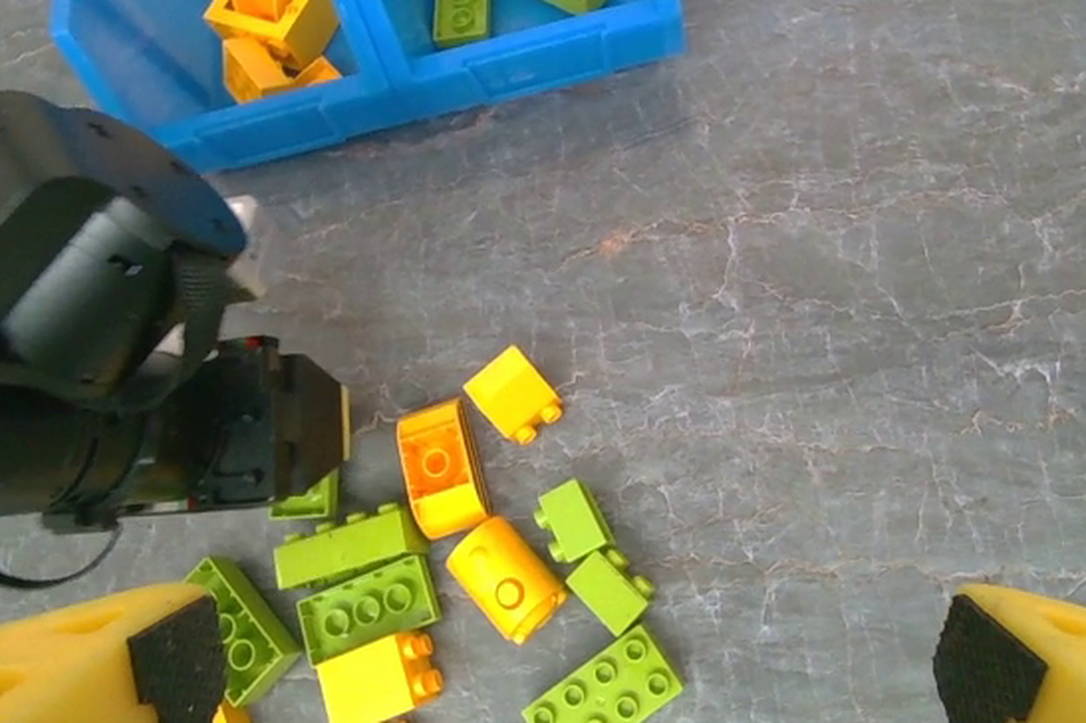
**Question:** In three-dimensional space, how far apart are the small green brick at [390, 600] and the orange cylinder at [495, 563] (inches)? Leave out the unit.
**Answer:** 2.5

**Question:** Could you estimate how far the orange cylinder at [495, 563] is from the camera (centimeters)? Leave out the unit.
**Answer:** 34.0

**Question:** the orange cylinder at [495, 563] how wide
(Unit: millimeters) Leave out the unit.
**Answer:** 32

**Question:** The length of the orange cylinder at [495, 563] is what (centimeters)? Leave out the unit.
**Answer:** 5.1

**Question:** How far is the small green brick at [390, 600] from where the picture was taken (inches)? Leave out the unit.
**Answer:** 14.3

